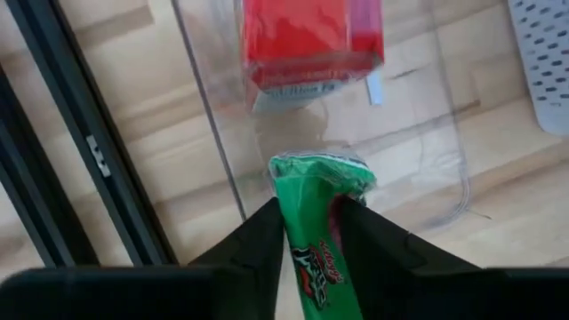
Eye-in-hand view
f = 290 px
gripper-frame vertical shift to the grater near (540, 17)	up by 8.0 cm
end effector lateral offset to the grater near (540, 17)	right by 15.1 cm
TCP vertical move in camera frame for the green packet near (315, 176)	up
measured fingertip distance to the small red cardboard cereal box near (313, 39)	6.2 cm
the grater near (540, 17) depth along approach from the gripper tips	10.6 cm
